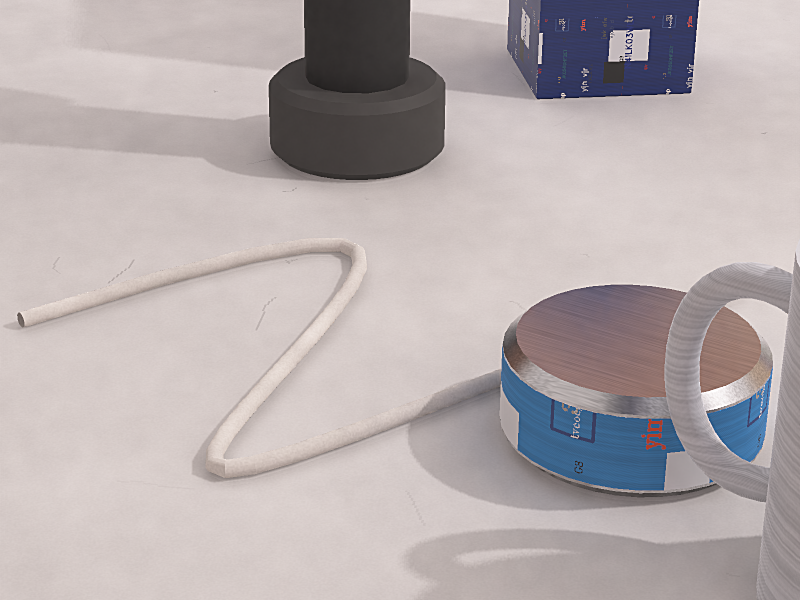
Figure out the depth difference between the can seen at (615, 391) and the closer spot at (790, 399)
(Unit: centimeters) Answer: 7.3 cm
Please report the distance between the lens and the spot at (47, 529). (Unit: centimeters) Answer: 52.7 cm
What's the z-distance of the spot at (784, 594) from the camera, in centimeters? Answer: 47.6 cm
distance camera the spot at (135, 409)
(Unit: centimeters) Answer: 59.1 cm
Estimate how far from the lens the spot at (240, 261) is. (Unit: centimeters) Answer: 68.8 cm
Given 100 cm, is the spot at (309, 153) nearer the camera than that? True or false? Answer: true
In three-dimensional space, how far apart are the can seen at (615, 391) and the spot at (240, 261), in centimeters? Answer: 20.4 cm
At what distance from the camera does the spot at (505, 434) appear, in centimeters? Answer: 56.8 cm
